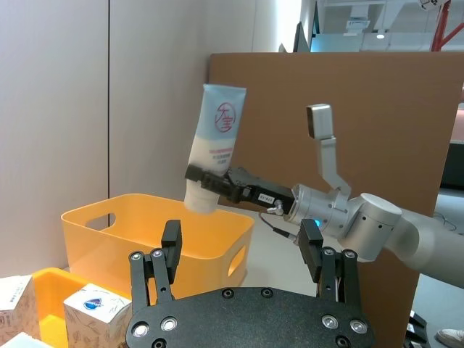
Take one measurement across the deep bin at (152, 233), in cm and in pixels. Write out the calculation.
Actual span ≈ 30.6 cm
Edge pixels: (65, 244), (249, 247)
Apparent span = sqrt((249 - 65)^2 + (247 - 244)^2) = 184 px
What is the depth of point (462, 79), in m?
0.713
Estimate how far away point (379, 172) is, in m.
0.817
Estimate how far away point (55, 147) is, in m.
0.478
